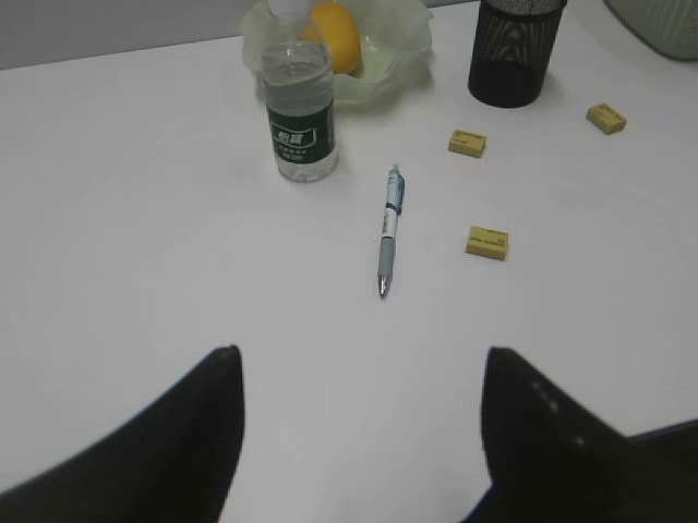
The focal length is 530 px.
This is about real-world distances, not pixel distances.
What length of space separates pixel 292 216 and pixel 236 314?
4.26 inches

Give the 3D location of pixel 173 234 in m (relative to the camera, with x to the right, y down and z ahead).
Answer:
(-0.152, -0.006, 0.468)

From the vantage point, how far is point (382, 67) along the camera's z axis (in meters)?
0.622

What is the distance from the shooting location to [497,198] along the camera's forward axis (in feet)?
1.590

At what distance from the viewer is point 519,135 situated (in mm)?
540

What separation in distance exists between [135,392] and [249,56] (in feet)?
1.197

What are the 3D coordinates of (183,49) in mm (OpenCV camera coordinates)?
(-203, -236, 662)

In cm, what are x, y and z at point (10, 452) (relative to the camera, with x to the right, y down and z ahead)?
(-22.0, 13.7, 35.1)

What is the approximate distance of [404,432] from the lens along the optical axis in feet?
1.157

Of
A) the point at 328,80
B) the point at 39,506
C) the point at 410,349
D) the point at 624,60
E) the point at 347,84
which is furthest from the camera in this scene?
the point at 624,60

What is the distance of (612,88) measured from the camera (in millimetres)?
584

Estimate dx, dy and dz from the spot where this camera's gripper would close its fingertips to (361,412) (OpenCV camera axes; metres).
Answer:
(0.005, 0.079, 0.242)

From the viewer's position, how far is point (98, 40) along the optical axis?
2.101 feet

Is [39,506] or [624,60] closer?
[39,506]

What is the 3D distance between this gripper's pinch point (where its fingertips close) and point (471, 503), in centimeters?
24.9

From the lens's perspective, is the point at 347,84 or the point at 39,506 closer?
the point at 39,506

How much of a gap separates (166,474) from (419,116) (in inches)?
20.65

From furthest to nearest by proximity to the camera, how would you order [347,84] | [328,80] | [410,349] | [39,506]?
1. [347,84]
2. [328,80]
3. [410,349]
4. [39,506]

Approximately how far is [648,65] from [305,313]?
48.9cm

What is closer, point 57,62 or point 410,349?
point 410,349

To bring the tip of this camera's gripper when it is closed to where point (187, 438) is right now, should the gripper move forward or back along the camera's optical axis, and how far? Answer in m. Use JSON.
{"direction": "back", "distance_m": 0.033}

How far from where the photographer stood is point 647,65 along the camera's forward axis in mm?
609

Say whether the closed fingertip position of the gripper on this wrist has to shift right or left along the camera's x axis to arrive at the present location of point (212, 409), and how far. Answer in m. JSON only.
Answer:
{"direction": "left", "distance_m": 0.028}

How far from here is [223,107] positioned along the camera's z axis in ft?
1.918

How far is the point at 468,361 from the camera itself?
38.4 centimetres

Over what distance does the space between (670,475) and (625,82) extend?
61.5 cm

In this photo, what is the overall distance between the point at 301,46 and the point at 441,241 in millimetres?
193
